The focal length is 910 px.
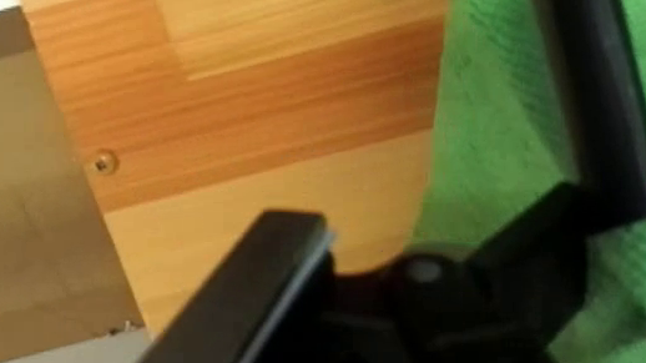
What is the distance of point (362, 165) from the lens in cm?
26.7

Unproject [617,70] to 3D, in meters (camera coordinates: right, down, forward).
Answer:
(0.050, -0.019, 0.148)

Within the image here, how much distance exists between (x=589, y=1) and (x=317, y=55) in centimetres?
11.8

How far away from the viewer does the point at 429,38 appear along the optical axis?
0.25m

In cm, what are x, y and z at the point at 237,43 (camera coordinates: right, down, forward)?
(-2.3, -3.9, 25.8)

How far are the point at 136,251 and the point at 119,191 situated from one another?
0.063ft

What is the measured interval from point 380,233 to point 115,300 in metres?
0.17

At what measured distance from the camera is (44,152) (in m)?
0.38

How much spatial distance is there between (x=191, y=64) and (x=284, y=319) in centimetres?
15.8

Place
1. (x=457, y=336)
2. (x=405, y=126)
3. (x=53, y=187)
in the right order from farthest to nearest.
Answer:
(x=53, y=187) → (x=405, y=126) → (x=457, y=336)

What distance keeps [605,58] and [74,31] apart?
0.16 m

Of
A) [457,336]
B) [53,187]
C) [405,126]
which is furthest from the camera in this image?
[53,187]

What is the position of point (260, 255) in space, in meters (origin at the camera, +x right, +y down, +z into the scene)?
(-0.008, 0.010, 0.127)

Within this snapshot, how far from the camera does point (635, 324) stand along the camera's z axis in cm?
15.3

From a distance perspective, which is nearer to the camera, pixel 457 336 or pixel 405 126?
pixel 457 336

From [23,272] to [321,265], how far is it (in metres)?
0.30

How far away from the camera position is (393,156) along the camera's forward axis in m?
0.27

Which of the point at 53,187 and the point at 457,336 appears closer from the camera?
the point at 457,336

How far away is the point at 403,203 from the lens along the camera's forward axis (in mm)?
269

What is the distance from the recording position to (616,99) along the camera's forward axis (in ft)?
0.48

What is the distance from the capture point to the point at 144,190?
0.28 meters

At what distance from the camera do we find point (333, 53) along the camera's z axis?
256 millimetres
